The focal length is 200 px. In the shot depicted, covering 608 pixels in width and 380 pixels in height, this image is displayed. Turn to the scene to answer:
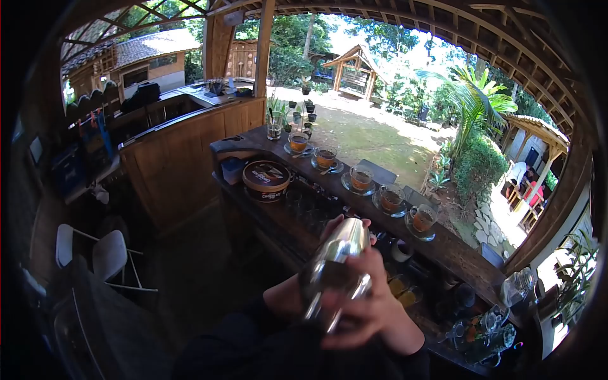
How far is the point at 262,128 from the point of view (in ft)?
3.372

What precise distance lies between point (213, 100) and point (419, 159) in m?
4.780

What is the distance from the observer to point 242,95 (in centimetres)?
153.1

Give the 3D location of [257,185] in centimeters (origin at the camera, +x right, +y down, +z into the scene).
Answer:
(-19.7, -4.0, 76.2)

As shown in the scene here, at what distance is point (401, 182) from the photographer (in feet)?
11.065

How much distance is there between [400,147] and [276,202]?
4901 mm

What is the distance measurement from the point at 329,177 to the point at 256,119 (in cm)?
118.5

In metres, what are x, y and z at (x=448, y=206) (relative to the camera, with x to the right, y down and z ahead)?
(2.211, 0.183, 2.455)

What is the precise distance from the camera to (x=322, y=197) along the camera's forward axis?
0.879 m

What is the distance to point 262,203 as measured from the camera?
30.55 inches

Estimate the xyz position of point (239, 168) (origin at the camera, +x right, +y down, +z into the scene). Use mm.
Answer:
(-285, -112, 786)

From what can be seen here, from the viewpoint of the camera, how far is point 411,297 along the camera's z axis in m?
0.523

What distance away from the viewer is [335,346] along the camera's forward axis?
13.5cm

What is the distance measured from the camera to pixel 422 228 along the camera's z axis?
0.572 m

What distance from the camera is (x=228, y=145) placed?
81.9 cm
